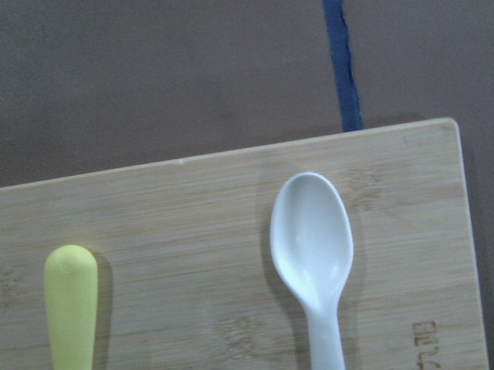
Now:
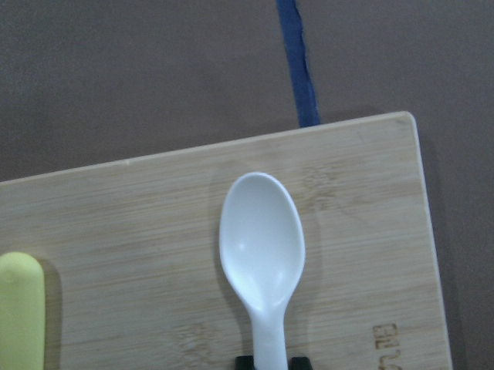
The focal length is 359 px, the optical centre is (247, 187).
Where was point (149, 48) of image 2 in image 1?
[199, 52]
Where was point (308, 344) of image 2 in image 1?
[349, 339]
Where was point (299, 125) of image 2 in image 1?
[343, 129]
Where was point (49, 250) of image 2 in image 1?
[103, 243]
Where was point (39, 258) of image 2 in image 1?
[93, 251]
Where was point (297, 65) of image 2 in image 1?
[342, 72]
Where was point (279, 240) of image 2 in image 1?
[327, 239]
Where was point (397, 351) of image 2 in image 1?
[436, 348]
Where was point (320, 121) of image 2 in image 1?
[363, 126]
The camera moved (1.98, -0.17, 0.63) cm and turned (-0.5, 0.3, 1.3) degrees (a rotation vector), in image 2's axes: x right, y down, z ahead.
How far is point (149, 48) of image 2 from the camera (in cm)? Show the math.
Same point in image 1: (199, 52)
Lens distortion: small
With the camera's turn undone = (199, 52) rotated by (0.5, -0.3, -1.3) degrees = (194, 49)
Parallax in x = 194 - 149 = 45 px
Pixels from centre = 194 - 247 = -53 px
Depth = (focal length * move right - pixels from centre * move ahead) / parallax = (359 * 1.98 - (-53) * 0.63) / 45 = (710.82 - (-33.39)) / 45 = 744.21 / 45 = 16.5 cm
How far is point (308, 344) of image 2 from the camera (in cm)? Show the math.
Same point in image 1: (349, 339)
Lens distortion: small
With the camera's turn undone = (349, 339) rotated by (0.5, -0.3, -1.3) degrees = (350, 333)
Parallax in x = 350 - 308 = 42 px
Pixels from centre = 350 - 247 = 103 px
Depth = (focal length * move right - pixels from centre * move ahead) / parallax = (359 * 1.98 - 103 * 0.63) / 42 = (710.82 - 64.89) / 42 = 645.93 / 42 = 15.4 cm
